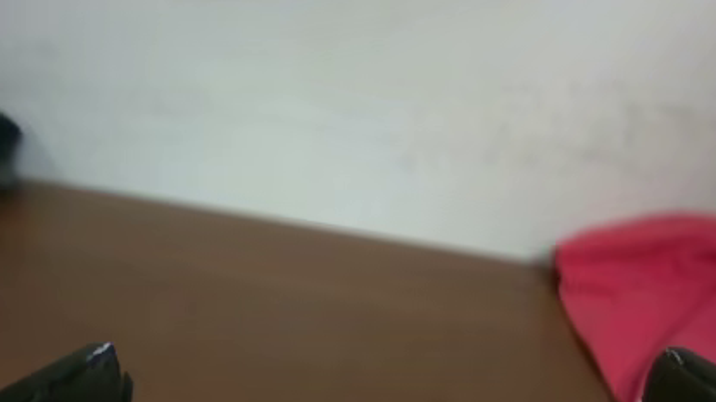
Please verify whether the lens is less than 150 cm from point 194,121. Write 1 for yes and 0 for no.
1

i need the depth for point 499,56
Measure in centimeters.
56.4 cm

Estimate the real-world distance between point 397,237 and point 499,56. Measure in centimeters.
23.7 cm

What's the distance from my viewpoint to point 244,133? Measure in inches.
26.0 in

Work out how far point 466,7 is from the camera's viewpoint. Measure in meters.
0.554 m

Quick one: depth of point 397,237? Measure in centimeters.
66.2 cm

